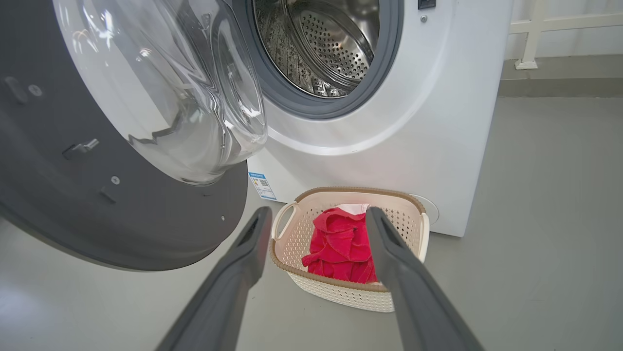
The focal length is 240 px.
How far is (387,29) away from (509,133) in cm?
69.5

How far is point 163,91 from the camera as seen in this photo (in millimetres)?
237

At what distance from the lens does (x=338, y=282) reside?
383 mm

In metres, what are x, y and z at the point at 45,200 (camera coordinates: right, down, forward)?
(-0.175, 0.005, 0.152)

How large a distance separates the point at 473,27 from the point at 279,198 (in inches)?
23.52

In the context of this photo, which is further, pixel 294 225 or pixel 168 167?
pixel 294 225

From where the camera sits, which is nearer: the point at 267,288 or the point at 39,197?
the point at 39,197

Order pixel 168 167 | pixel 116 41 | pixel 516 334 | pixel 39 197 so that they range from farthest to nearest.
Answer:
pixel 516 334
pixel 168 167
pixel 116 41
pixel 39 197

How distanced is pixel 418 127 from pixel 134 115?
387 millimetres

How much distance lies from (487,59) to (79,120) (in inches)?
16.95

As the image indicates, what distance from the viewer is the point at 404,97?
1.293ft

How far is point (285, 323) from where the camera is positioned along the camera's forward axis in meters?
0.503

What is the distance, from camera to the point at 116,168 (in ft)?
0.641

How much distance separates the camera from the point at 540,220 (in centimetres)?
52.1

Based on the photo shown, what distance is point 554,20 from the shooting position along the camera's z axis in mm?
838

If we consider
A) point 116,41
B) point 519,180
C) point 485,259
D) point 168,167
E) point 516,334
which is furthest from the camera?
point 519,180

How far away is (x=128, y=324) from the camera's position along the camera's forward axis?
592mm

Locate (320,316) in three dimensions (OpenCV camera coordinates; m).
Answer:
(0.018, 0.254, 0.496)

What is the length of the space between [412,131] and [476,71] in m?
0.121

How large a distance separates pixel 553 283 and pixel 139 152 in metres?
0.667

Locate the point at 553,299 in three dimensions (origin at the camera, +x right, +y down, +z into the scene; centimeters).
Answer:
(42.7, 18.7, 40.4)

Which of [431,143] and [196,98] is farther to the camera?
[431,143]

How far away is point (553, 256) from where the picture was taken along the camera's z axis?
456mm
